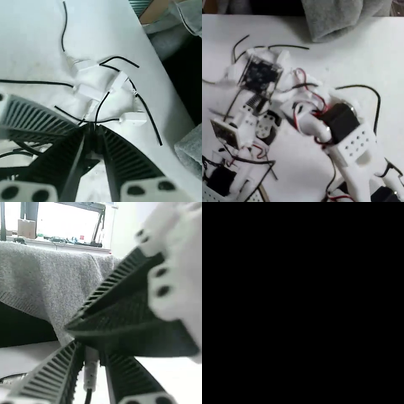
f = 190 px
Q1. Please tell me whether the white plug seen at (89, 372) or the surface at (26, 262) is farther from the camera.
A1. surface at (26, 262)

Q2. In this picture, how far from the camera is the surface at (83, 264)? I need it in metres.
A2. 0.434

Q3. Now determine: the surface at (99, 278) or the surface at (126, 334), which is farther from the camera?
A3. surface at (99, 278)

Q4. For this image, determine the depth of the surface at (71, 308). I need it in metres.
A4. 0.414

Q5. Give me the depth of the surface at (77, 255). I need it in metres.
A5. 0.439

